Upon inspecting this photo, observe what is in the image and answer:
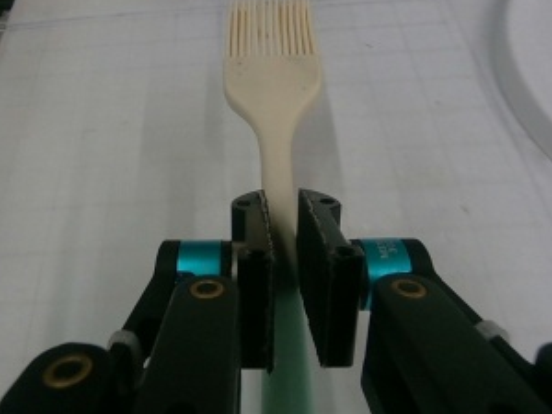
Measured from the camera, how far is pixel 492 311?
0.470 ft

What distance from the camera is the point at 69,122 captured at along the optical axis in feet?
0.590

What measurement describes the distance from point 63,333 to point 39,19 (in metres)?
0.183

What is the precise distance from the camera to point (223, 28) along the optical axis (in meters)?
0.214

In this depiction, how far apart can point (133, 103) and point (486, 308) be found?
16.9 cm

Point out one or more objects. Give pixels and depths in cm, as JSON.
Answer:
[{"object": "brush", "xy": [269, 74], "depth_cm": 12.5}]

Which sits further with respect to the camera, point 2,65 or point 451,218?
point 2,65

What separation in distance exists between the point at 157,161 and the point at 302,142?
6.4 centimetres

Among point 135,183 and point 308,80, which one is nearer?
point 308,80

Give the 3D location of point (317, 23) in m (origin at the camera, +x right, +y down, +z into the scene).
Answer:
(0.022, -0.098, 0.216)

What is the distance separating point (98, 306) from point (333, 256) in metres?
0.103

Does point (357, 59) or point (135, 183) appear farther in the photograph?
point (357, 59)

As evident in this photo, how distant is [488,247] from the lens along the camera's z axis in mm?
155

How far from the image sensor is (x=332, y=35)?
0.211m

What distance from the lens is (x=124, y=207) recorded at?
15.9 cm

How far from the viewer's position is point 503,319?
5.60 inches

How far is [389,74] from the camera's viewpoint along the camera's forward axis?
0.198 m

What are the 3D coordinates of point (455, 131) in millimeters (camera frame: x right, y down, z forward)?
(78, -33, 182)
